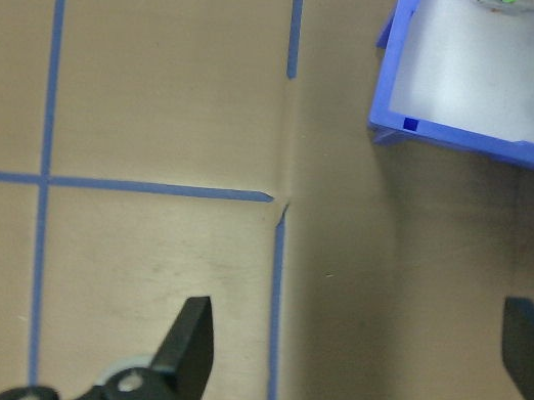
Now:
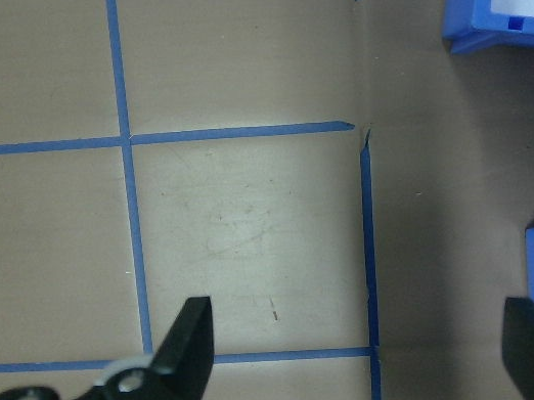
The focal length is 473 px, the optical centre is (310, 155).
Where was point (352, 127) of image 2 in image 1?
[271, 199]
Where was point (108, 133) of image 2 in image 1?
[28, 170]
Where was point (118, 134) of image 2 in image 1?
[37, 172]
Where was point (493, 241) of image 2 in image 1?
[397, 335]
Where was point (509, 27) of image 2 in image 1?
[405, 126]
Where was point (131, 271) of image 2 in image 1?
[24, 316]
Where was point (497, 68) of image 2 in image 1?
[417, 162]
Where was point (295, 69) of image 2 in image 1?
[223, 135]
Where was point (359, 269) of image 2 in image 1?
[259, 346]
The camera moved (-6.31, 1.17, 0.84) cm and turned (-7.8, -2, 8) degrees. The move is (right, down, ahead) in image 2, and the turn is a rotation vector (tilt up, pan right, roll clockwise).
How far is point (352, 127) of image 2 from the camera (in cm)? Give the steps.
Same point in image 1: (271, 199)
Lens distortion: small
Corrected for the turn = (271, 199) rotated by (7.8, 2, -8) degrees = (290, 138)
Shift in x = 290 - 352 = -62 px
Pixels from centre = 290 - 310 = -20 px
Depth = (focal length · move right - pixels from centre · move ahead) / shift = (473 · (-6.31) - (-20) · 0.84) / (-62) = (-2984.63 - (-16.8)) / (-62) = -2967.83 / (-62) = 47.9 cm
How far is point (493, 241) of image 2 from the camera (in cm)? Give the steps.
Same point in image 1: (397, 335)
Lens distortion: small
Corrected for the turn = (397, 335) rotated by (7.8, 2, -8) degrees = (430, 251)
Shift in x = 430 - 493 = -63 px
Pixels from centre = 430 - 310 = 120 px
Depth = (focal length · move right - pixels from centre · move ahead) / shift = (473 · (-6.31) - 120 · 0.84) / (-63) = (-2984.63 - 100.8) / (-63) = -3085.43 / (-63) = 49.0 cm
